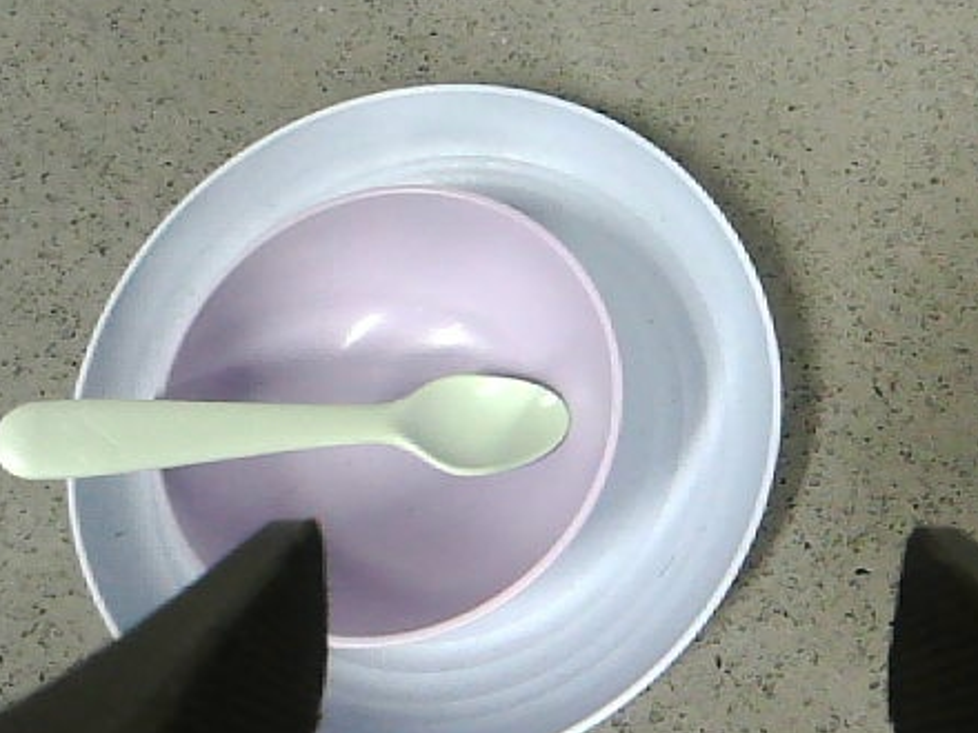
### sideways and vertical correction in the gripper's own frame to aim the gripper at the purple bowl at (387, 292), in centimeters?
To line the gripper up with the purple bowl at (387, 292) in its own frame, it should move 7.2 cm to the left and 4.6 cm down.

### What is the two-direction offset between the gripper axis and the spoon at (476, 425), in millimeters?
The in-plane displacement from the gripper axis to the spoon at (476, 425) amounts to 41 mm to the left and 78 mm down.

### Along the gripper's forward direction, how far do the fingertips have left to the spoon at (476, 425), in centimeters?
About 20.1 cm along the axis.

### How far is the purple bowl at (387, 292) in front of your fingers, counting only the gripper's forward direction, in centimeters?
23.6 cm in the pointing direction.

